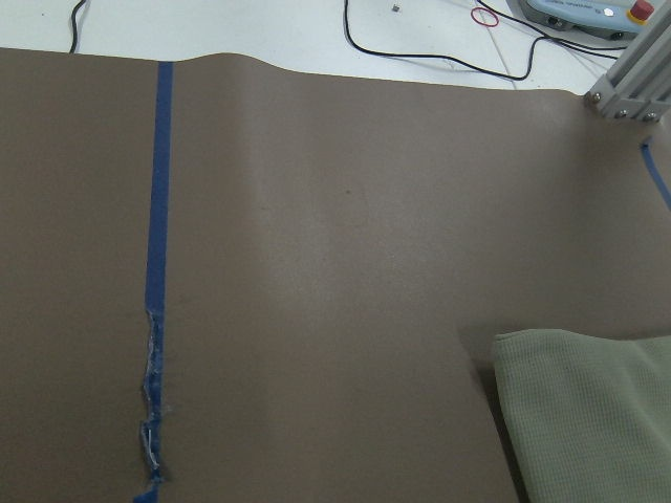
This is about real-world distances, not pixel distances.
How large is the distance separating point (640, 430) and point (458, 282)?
13.3 centimetres

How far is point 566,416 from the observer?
0.275m

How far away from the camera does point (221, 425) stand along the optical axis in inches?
9.32

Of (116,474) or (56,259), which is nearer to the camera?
(116,474)

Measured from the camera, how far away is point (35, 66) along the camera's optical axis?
12.84 inches

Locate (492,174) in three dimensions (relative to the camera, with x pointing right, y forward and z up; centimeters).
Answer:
(11.8, 36.9, 6.1)

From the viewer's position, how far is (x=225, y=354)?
0.836 ft

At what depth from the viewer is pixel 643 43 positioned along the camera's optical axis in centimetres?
38.6

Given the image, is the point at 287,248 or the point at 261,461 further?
the point at 287,248

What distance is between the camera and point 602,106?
0.430 m

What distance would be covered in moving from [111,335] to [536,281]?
0.854 ft

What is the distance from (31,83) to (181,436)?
0.251m

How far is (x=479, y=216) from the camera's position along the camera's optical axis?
13.55 inches

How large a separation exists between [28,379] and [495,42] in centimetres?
66.4

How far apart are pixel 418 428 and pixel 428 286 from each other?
0.285 ft

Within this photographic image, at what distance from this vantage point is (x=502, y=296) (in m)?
0.313

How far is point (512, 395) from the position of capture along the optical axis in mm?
274

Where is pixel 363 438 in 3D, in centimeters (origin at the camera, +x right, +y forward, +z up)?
(1.4, 24.8, -9.4)

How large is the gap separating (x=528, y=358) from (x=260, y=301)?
161 mm

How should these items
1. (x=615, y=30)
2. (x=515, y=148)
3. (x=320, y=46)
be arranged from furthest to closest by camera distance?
1. (x=615, y=30)
2. (x=320, y=46)
3. (x=515, y=148)

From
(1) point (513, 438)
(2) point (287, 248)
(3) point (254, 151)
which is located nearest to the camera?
(1) point (513, 438)

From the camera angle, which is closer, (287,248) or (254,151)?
(287,248)

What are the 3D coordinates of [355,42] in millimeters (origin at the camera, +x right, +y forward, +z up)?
(24, 595, 259)
